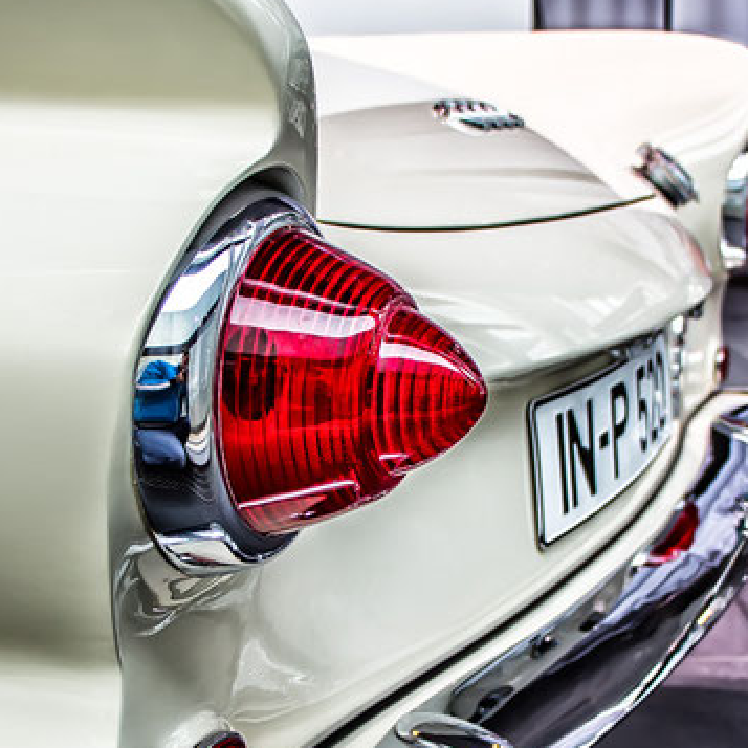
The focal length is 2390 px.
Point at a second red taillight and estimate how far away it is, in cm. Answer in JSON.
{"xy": [330, 384], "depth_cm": 139.6}
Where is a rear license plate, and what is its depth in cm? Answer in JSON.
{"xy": [600, 436], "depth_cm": 189.7}
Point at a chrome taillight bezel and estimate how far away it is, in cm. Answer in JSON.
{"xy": [191, 401], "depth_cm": 135.9}
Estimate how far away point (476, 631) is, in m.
1.746
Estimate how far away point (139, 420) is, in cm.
135.8
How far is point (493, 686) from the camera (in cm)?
172.5
